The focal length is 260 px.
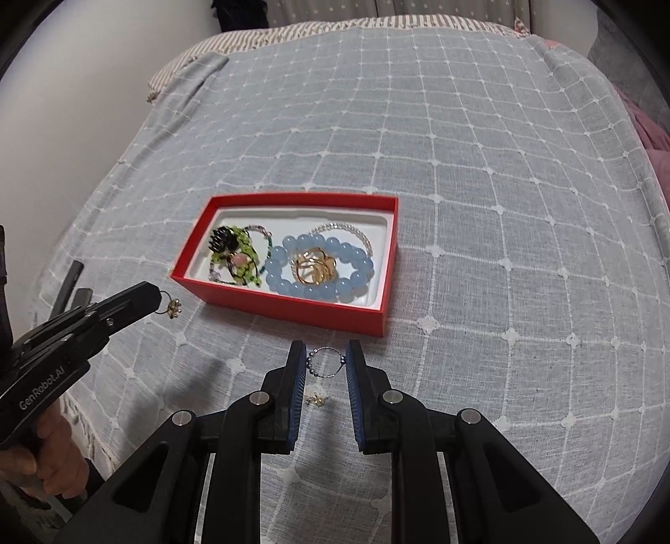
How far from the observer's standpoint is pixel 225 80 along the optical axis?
0.61 meters

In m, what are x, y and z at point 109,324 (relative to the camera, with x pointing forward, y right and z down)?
(0.100, -0.118, 0.023)

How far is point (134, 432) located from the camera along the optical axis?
17.8 cm

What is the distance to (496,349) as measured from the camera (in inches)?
6.34

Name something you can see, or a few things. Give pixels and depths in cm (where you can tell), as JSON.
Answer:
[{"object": "little gold flower ring", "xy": [173, 310]}, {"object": "red box", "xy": [293, 301], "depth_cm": 16.3}, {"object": "blue bead bracelet", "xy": [321, 263]}, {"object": "green beads", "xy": [237, 259], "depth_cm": 20.2}, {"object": "thin silver ring", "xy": [327, 363]}]

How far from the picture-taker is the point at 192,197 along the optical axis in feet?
1.12

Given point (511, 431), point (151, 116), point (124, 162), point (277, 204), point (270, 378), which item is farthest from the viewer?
point (151, 116)

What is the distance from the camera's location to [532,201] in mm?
218

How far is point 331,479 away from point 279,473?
0.04 metres

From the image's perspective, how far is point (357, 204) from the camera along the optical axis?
0.20 m

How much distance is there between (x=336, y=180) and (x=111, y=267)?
0.39 metres

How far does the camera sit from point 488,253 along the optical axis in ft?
0.67

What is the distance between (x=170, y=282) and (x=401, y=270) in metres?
0.25

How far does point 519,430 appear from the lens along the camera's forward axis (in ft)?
0.41

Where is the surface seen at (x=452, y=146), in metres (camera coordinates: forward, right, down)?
(0.291, 0.174, -0.189)

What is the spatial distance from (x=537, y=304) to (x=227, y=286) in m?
0.25

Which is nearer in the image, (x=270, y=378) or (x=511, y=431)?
(x=270, y=378)

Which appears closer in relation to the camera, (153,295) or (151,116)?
(153,295)
